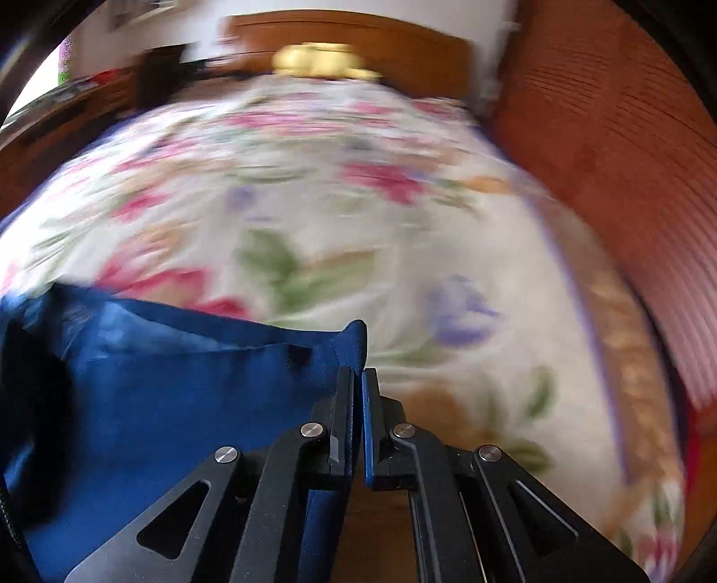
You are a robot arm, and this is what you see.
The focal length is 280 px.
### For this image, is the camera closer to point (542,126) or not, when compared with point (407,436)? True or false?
false

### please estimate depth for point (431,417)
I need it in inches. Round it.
7 inches

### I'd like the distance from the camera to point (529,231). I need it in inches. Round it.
12 inches

